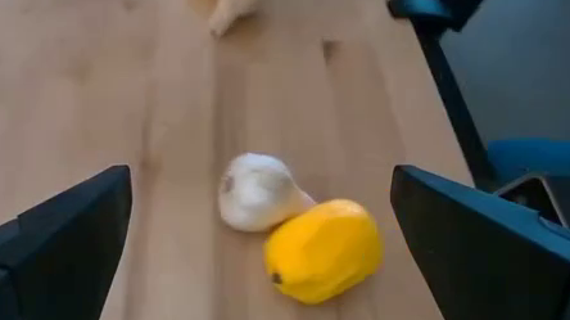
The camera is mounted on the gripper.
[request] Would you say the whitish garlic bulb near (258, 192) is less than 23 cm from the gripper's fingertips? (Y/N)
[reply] Y
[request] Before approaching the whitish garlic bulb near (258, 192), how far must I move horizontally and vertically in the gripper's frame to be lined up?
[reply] 0.8 cm right, 6.0 cm down
